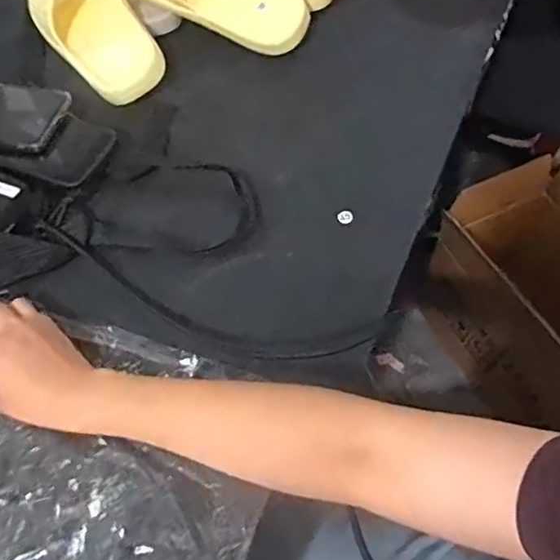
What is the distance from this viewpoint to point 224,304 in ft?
1.63

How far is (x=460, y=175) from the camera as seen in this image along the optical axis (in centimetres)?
147.6

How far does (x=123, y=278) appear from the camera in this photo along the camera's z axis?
20.15 inches

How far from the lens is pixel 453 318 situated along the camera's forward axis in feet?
3.92

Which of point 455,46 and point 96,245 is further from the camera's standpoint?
point 455,46

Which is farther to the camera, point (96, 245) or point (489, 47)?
point (489, 47)

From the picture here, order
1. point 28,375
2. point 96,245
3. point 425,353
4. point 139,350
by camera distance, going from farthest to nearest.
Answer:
point 425,353, point 96,245, point 139,350, point 28,375

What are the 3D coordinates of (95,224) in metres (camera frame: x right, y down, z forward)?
(-0.171, -0.054, 0.536)

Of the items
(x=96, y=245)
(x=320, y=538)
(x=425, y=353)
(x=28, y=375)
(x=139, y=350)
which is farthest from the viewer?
(x=425, y=353)

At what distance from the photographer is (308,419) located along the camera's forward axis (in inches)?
15.10

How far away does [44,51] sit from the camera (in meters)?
0.68

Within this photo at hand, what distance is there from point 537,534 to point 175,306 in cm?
31.6

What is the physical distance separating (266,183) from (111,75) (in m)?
0.21

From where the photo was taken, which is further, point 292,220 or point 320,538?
point 320,538

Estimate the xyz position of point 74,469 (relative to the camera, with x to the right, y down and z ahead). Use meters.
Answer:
(-0.152, 0.139, 0.440)

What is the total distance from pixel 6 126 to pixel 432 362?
1.01 metres

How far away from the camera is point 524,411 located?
1.11 metres

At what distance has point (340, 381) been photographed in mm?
1235

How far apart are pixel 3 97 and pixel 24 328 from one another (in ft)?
0.96

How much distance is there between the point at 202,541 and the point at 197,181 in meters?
0.32

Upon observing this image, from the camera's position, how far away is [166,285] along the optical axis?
511 millimetres

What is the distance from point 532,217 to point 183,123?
2.829ft

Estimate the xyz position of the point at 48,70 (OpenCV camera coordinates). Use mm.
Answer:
(-268, -244, 655)
